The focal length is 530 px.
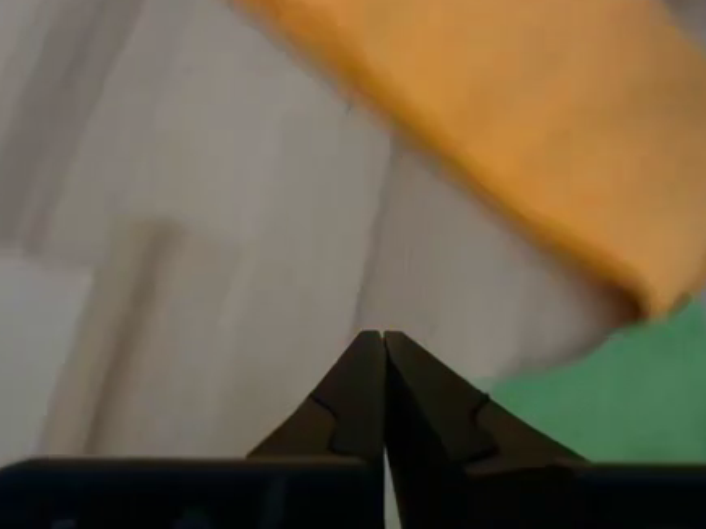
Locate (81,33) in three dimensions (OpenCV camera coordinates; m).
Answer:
(-0.102, -0.087, 0.195)

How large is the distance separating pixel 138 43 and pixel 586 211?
199 mm

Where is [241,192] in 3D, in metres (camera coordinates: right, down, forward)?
(-0.042, -0.027, 0.196)

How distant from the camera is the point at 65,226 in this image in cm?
17.7

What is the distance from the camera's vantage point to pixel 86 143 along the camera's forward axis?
185mm

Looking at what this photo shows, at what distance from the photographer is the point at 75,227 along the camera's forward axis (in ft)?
0.583

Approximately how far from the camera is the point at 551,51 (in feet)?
0.825

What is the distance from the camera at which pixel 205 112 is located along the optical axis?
20.0 cm

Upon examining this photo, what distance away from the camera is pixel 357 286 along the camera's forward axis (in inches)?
7.83

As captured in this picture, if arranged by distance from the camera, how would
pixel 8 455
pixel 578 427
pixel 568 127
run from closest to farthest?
pixel 8 455 < pixel 578 427 < pixel 568 127

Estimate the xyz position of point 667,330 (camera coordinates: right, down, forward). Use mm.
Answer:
(132, 28, 221)

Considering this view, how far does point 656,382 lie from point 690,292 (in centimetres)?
5.3

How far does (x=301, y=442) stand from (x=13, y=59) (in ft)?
0.641

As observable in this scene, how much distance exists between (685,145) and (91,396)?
28.3 cm

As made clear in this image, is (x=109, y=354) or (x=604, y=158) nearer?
(x=109, y=354)

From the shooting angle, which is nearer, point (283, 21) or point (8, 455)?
point (8, 455)

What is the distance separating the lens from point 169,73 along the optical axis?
0.200 meters

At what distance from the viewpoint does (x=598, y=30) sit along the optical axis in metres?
0.262

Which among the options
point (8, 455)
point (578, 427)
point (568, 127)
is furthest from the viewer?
point (568, 127)

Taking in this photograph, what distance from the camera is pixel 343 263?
199 mm

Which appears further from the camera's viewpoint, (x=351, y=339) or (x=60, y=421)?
(x=351, y=339)

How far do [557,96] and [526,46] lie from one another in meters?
0.028
